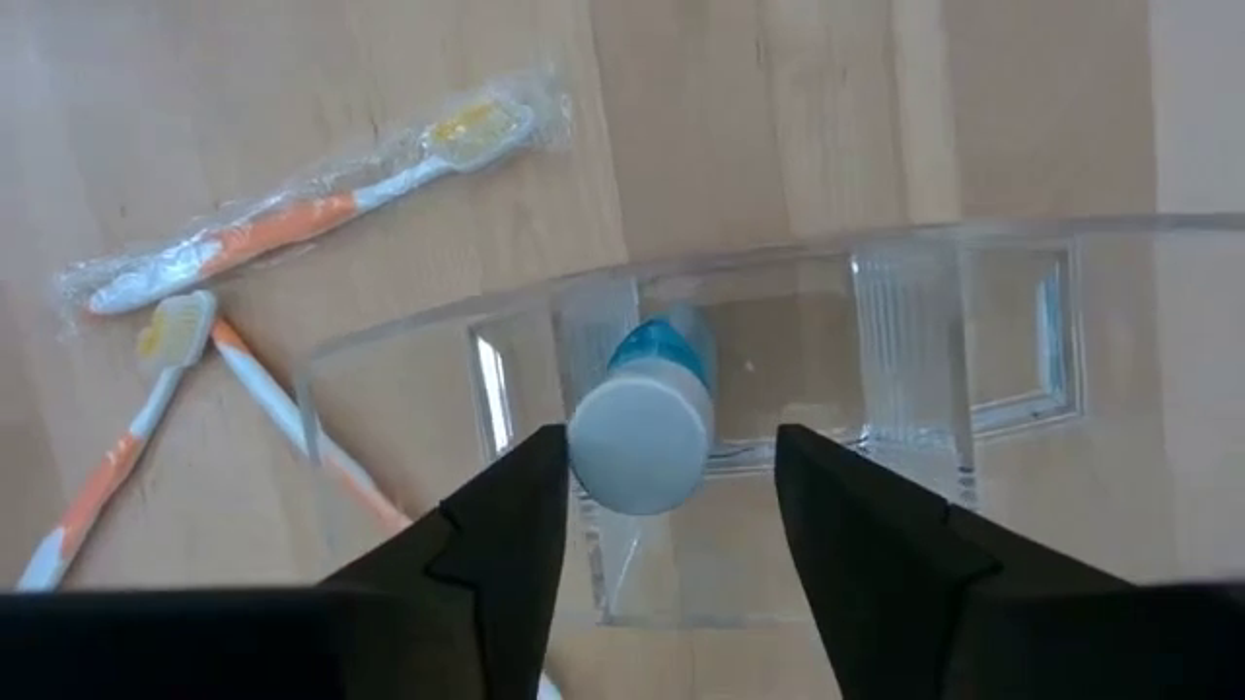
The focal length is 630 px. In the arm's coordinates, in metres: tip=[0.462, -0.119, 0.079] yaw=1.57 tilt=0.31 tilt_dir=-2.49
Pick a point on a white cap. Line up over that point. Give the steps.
White cap: at (642, 420)
Going straight down, the gripper lands at: (681, 452)
Offset right in the picture ≈ -0.005 m
Offset up in the picture ≈ 0.008 m
Picture right, in the arm's axes = (cos(yaw), sin(yaw)) = (cos(1.57), sin(1.57)) = (0.001, 1.000)
Picture up, in the arm's axes = (-sin(yaw), cos(yaw)) = (-1.000, 0.001)
Move = offset right × picture right + offset up × picture up = -0.005 × (0.001, 1.000) + 0.008 × (-1.000, 0.001) = (-0.008, -0.005) m
New position = tip + move = (0.462, -0.119) + (-0.008, -0.005) = (0.454, -0.124) m
Length of the move = √((-0.008)² + (-0.005)²) = 0.009 m
Lined up already (within 0.02 m)? 0.009 < 0.02, so yes
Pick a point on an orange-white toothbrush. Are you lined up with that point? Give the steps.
Orange-white toothbrush: at (477, 135)
Going straight down, the gripper lands at: (681, 452)
Offset right in the picture ≈ -0.069 m
Offset up in the picture ≈ 0.072 m
Picture right, in the arm's axes = (cos(yaw), sin(yaw)) = (cos(1.57), sin(1.57)) = (0.001, 1.000)
Picture up, in the arm's axes = (-sin(yaw), cos(yaw)) = (-1.000, 0.001)
Move = offset right × picture right + offset up × picture up = -0.069 × (0.001, 1.000) + 0.072 × (-1.000, 0.001) = (-0.072, -0.069) m
New position = tip + move = (0.462, -0.119) + (-0.072, -0.069) = (0.390, -0.188) m
Length of the move = √((-0.072)² + (-0.069)²) = 0.100 m
Lined up (within 0.02 m)? 0.100 ≥ 0.02, so no
